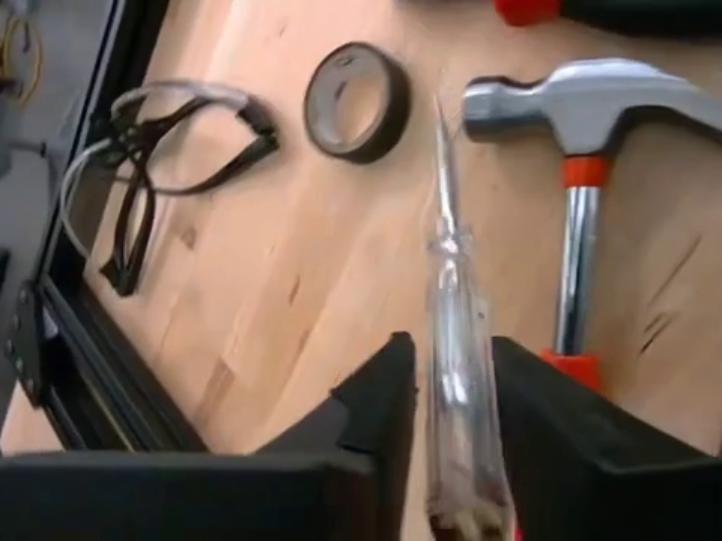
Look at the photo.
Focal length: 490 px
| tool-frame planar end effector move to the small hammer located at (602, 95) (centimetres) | 4 right, 6 up |
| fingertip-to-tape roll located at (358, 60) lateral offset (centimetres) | 3 left |
